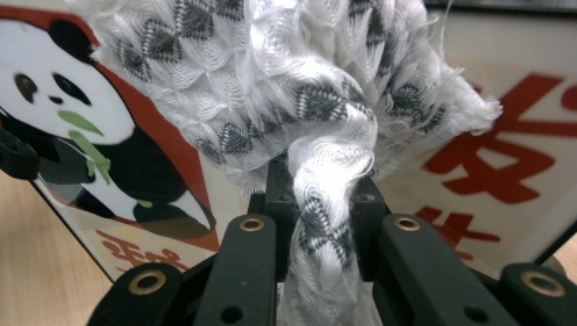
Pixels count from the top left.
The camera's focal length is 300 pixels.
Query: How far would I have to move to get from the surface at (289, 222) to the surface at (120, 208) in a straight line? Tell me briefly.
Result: The distance is about 16.7 centimeters.
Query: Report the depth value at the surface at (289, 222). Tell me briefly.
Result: Maybe 7.8 centimeters.
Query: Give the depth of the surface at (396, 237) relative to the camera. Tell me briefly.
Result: Depth: 6.6 centimeters.
